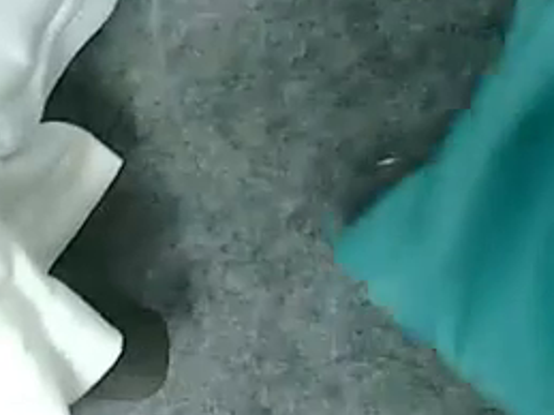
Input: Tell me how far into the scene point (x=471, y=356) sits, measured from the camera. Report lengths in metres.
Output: roughly 0.224 m
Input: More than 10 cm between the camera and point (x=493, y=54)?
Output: yes
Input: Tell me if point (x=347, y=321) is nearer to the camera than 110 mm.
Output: no
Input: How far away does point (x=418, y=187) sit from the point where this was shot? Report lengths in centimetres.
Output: roughly 22.7 cm
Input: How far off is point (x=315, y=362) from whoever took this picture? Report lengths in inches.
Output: roughly 9.5 in
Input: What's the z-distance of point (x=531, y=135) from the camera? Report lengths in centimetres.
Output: roughly 22.4 cm
